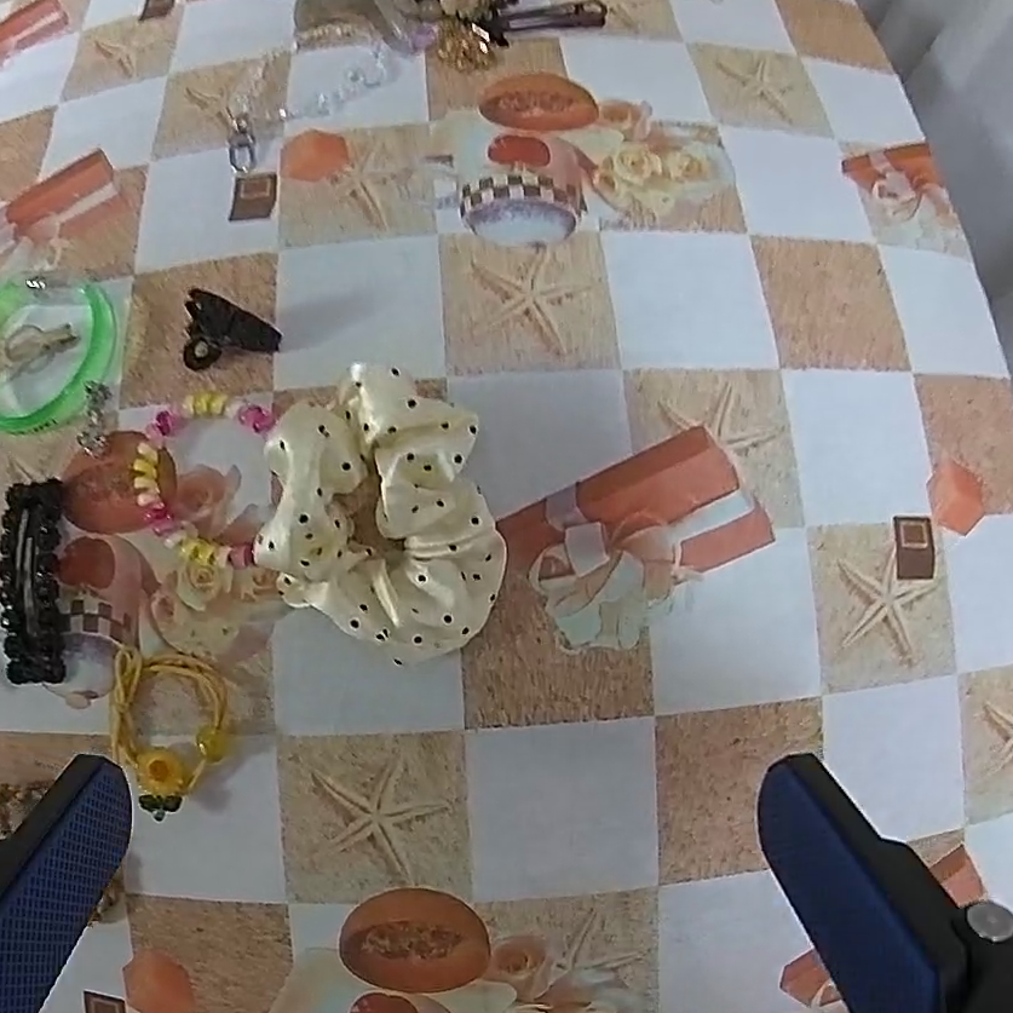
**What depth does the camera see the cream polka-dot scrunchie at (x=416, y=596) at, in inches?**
approximately 9.6 inches

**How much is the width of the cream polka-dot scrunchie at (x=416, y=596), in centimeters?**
approximately 9.0 centimeters

